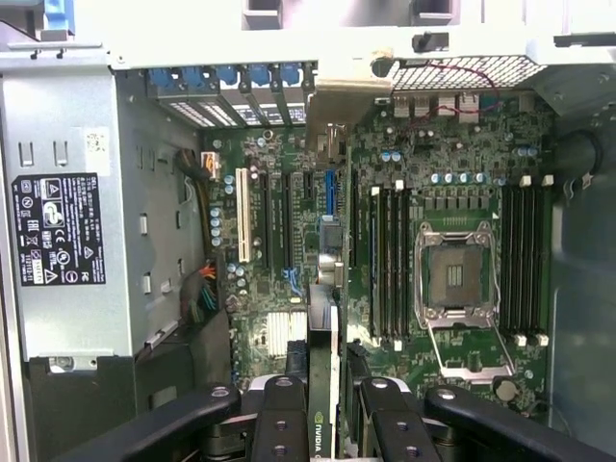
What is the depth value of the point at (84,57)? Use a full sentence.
The point at (84,57) appears at a camera distance of 0.205 m.

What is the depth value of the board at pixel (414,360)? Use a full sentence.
The board at pixel (414,360) appears at a camera distance of 0.366 m.

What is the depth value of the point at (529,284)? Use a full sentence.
The point at (529,284) appears at a camera distance of 0.355 m.

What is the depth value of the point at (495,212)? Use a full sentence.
The point at (495,212) appears at a camera distance of 0.353 m.

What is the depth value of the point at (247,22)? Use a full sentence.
The point at (247,22) appears at a camera distance of 0.332 m.

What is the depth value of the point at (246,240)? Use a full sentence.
The point at (246,240) appears at a camera distance of 0.348 m.

